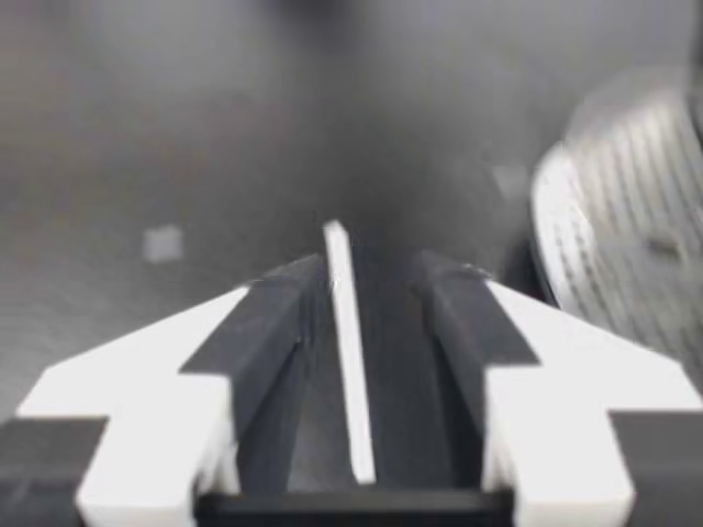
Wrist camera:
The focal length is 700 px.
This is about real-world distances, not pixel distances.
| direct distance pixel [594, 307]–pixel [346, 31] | 27.6 centimeters |
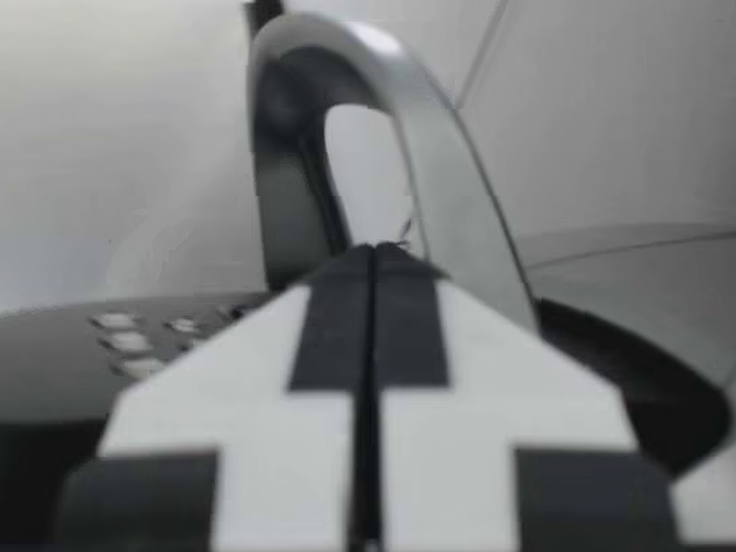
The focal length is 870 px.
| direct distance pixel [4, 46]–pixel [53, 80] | 5.2 centimeters |
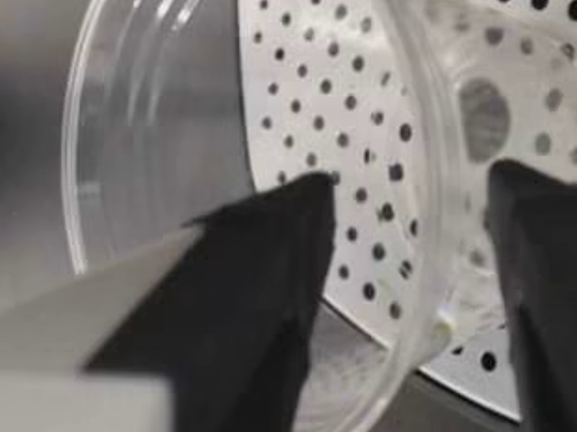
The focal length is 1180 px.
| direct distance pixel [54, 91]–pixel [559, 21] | 24.2 centimeters |
